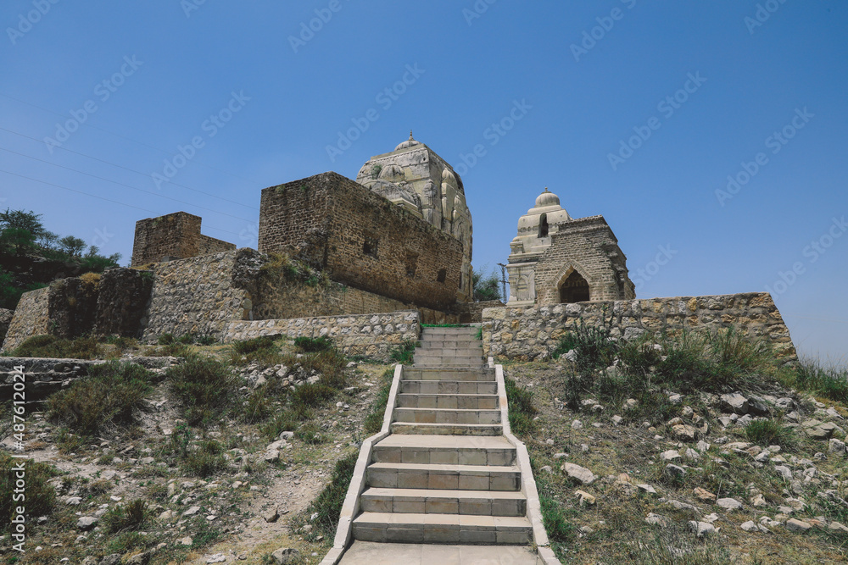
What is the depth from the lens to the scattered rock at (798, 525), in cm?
430.1
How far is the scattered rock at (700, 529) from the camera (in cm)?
429.3
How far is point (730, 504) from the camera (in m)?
4.684
